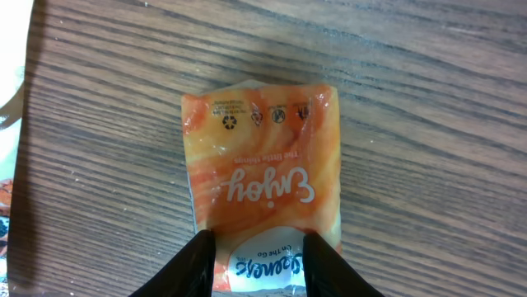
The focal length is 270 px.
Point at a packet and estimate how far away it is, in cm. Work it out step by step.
Pixel: (262, 129)
Opposite edges: (191, 188), (339, 183)
Apparent span = √((339 − 191)² + (188 − 183)²) = 148 px
Physical span ≈ 5.1 cm
Distance = focal length × physical span / apparent span = 270 × 5.1 / 148 = 9.3 cm
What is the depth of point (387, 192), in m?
0.112
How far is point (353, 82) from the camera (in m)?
0.105
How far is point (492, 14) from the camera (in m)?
0.097
